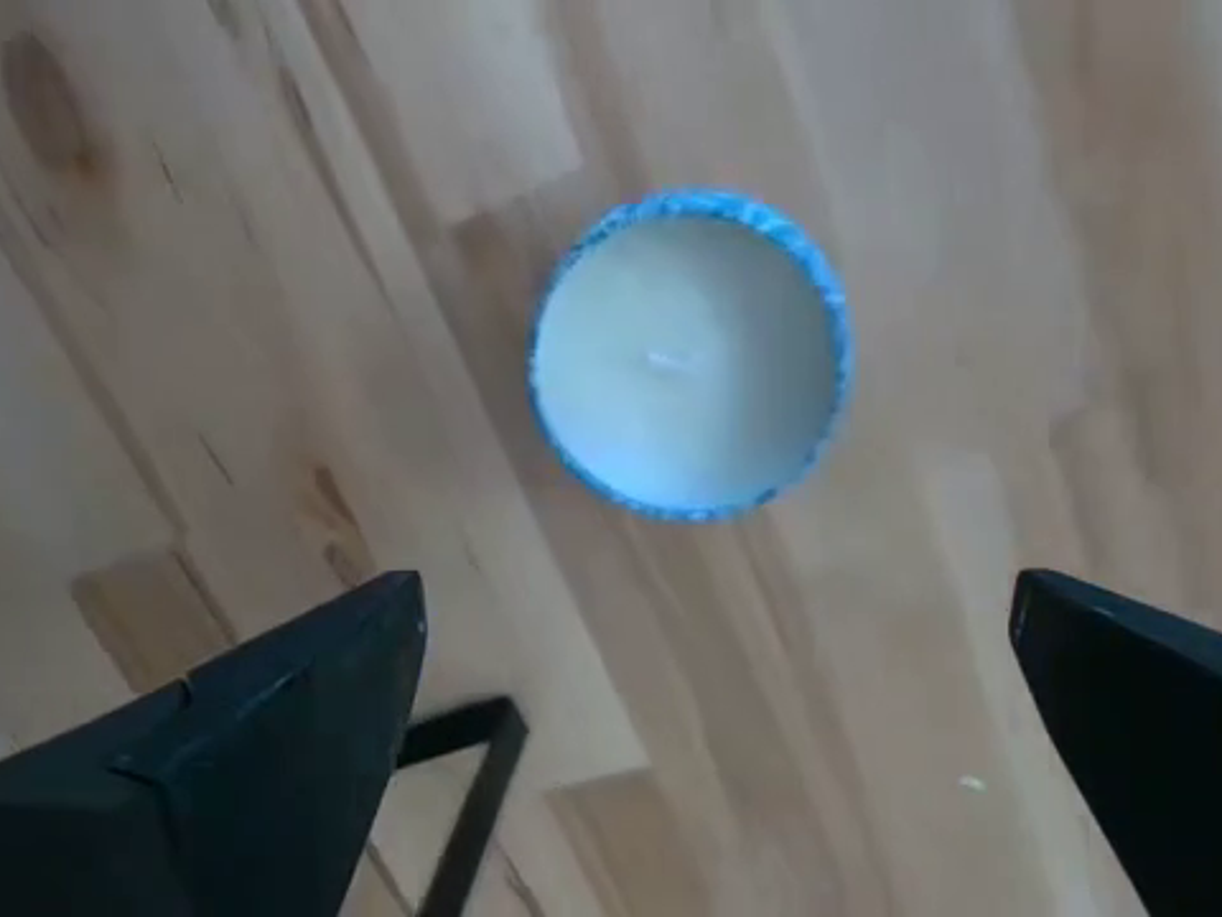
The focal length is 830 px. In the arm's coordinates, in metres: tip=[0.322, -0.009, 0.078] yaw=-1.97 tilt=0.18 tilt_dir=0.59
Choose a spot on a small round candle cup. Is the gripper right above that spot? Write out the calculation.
Small round candle cup: at (688, 355)
Where the gripper would land: (753, 483)
Offset right in the picture ≈ -0.014 m
Offset up in the picture ≈ 0.023 m
Picture right, in the arm's axes = (cos(yaw), sin(yaw)) = (cos(-1.97), sin(-1.97)) = (-0.389, -0.921)
Picture up, in the arm's axes = (-sin(yaw), cos(yaw)) = (0.921, -0.389)
Move = offset right * picture right + offset up * picture up = -0.014 * (-0.389, -0.921) + 0.023 * (0.921, -0.389) = (0.027, 0.004) m
New position = tip + move = (0.322, -0.009) + (0.027, 0.004) = (0.349, -0.005) m
Length of the move = sqrt(0.027^2 + 0.004^2) = 0.027 m
Lined up (within 0.02 m)? 0.027 >= 0.02, so no
